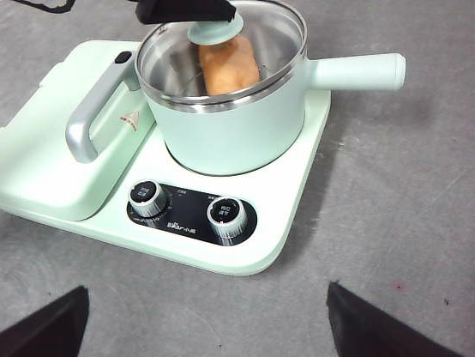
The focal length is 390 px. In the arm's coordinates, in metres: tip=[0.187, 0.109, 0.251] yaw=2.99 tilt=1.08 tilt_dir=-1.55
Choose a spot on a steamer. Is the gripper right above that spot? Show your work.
Steamer: pixel (235, 129)
Going straight down, the gripper lands: below the picture
Error right in the picture: about -0.009 m
Error up in the picture: about 0.203 m
Picture right, in the arm's axes = (cos(yaw), sin(yaw)) = (cos(2.99), sin(2.99)) = (-0.989, 0.151)
Picture up, in the arm's axes = (-sin(yaw), cos(yaw)) = (-0.151, -0.989)
Move = error right * picture right + error up * picture up = -0.009 * (-0.989, 0.151) + 0.203 * (-0.151, -0.989) = (-0.022, -0.202) m
Target = tip + move = (0.187, 0.109) + (-0.022, -0.202) = (0.165, -0.093) m
Distance to move = sqrt((-0.022)^2 + (-0.202)^2) = 0.203 m
Lined up (within 0.02 m)? 0.203 >= 0.02, so no
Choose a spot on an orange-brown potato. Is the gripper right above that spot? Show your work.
Orange-brown potato: pixel (226, 64)
Going straight down, the gripper lands: below the picture
Error right in the picture: about -0.009 m
Error up in the picture: about 0.262 m
Picture right, in the arm's axes = (cos(yaw), sin(yaw)) = (cos(2.99), sin(2.99)) = (-0.989, 0.151)
Picture up, in the arm's axes = (-sin(yaw), cos(yaw)) = (-0.151, -0.989)
Move = error right * picture right + error up * picture up = -0.009 * (-0.989, 0.151) + 0.262 * (-0.151, -0.989) = (-0.031, -0.260) m
Target = tip + move = (0.187, 0.109) + (-0.031, -0.260) = (0.156, -0.151) m
Distance to move = sqrt((-0.031)^2 + (-0.260)^2) = 0.262 m
Lined up (within 0.02 m)? 0.262 >= 0.02, so no
